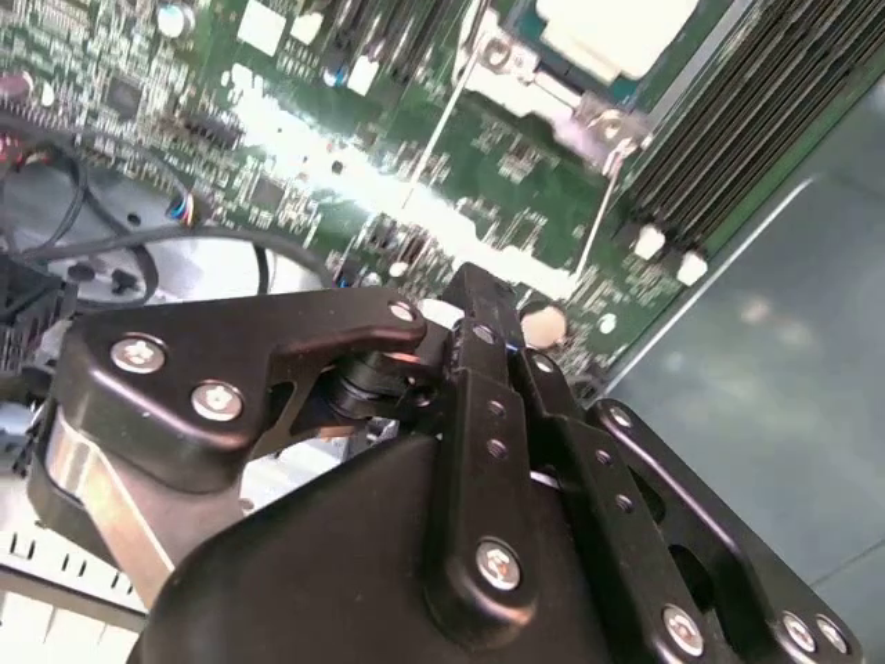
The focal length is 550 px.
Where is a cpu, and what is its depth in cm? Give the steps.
Pixel: (616, 28)
Opposite edges: (541, 42), (671, 42)
Size in the image = 671 - 541 = 130 px
True size ≈ 4.1 cm
Depth = focal length × true size / size in the image = 550 × 4.1 / 130 = 17.3 cm
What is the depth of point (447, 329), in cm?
12.7
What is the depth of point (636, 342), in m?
0.240
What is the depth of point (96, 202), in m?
0.214
